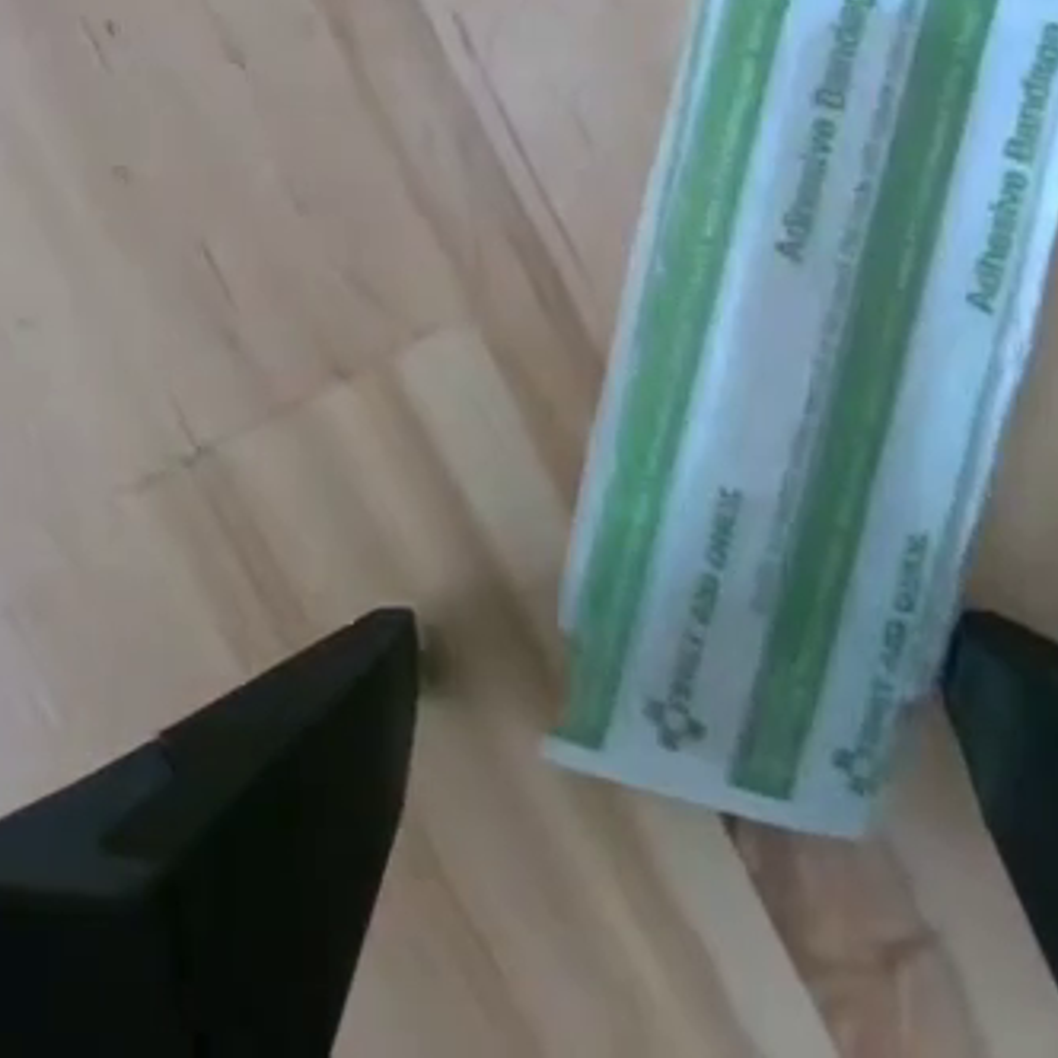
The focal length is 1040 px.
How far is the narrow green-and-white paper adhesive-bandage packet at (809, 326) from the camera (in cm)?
10.5
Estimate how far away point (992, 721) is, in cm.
9.9
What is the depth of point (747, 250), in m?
0.103
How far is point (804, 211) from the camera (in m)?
0.102
